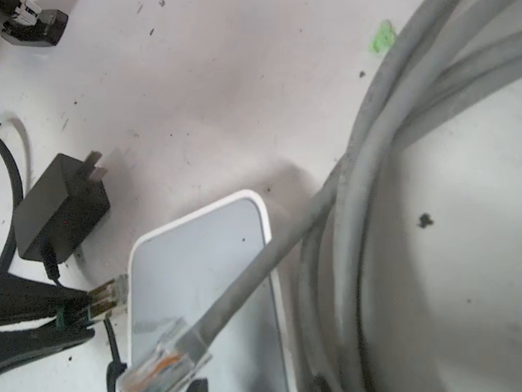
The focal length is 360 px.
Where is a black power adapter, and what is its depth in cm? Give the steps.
Location: (63, 206)
Endpoints: (34, 185), (92, 229)
Span in pixels = √((92 - 34)² + (229 - 185)²) = 73 px
Actual span ≈ 4.1 cm
Depth = focal length × actual span / span in pixels = 360 × 4.1 / 73 = 20.2 cm
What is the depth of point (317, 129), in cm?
14.2
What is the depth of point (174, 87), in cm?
20.0
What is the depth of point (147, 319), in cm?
13.4
